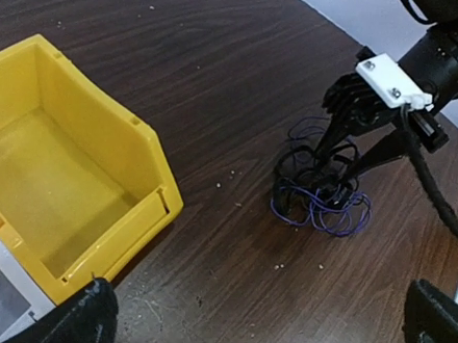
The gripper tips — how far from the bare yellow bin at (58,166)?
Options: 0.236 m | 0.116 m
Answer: 0.236 m
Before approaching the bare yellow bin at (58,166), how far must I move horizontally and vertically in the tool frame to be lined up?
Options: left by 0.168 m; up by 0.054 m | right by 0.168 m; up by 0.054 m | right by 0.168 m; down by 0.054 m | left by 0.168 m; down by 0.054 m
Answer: left by 0.168 m; down by 0.054 m
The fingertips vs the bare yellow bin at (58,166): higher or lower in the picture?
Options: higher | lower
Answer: lower
